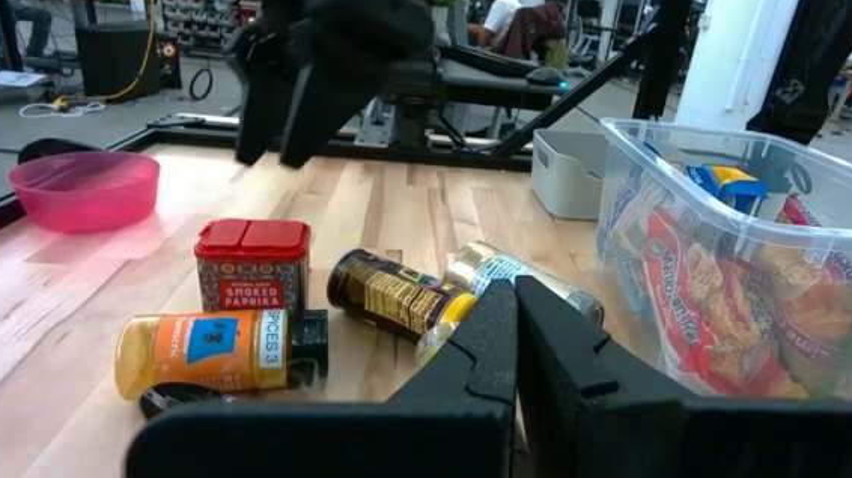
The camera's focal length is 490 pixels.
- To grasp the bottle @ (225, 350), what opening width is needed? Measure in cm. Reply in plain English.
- The real-world width of the bottle @ (225, 350) is close to 4.1 cm.
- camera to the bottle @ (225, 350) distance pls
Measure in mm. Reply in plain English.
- Measured from the camera, the bottle @ (225, 350) is 272 mm away.
